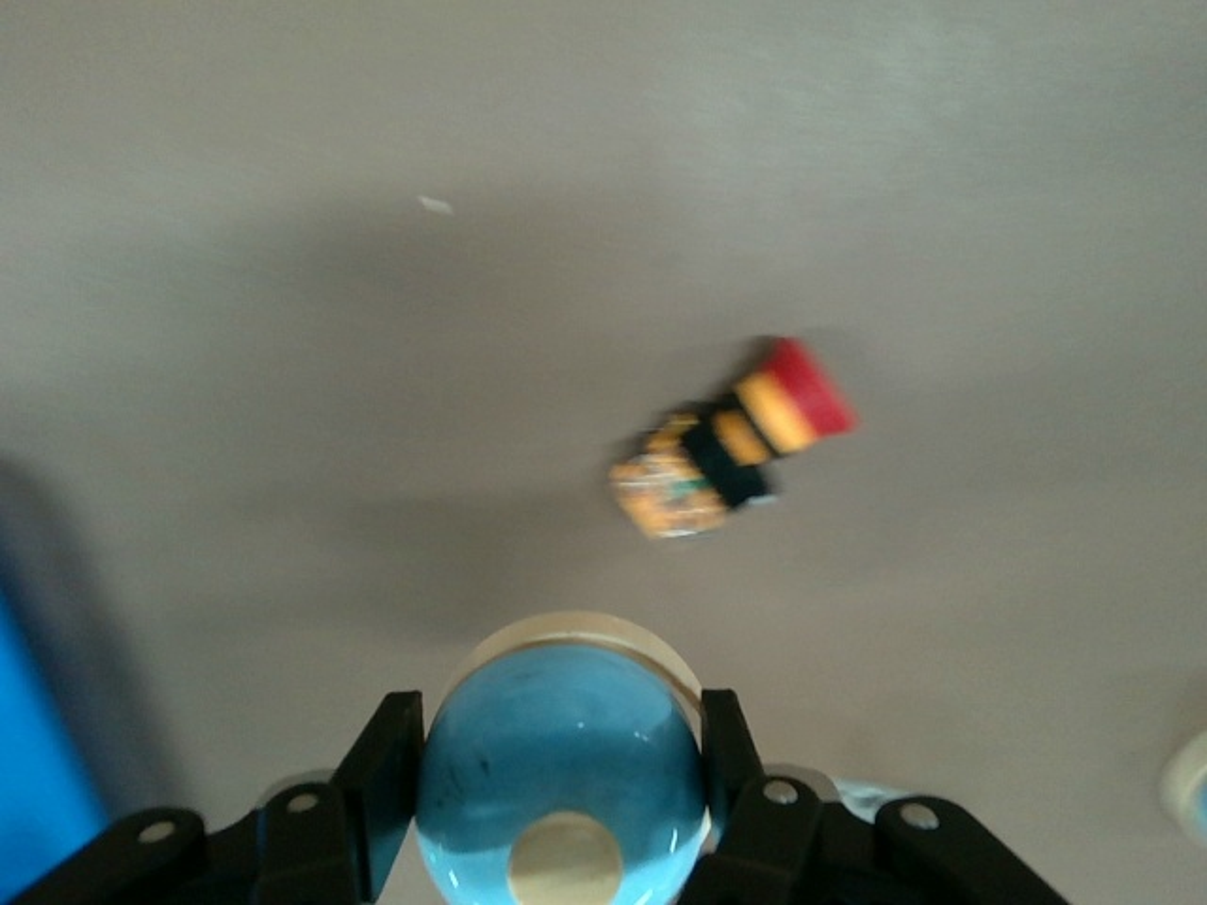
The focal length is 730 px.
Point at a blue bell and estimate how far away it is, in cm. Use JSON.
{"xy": [557, 773], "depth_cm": 12.4}
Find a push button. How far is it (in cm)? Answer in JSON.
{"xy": [727, 440], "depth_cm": 24.0}
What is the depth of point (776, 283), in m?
0.246
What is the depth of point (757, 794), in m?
0.113
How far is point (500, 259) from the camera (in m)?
0.243
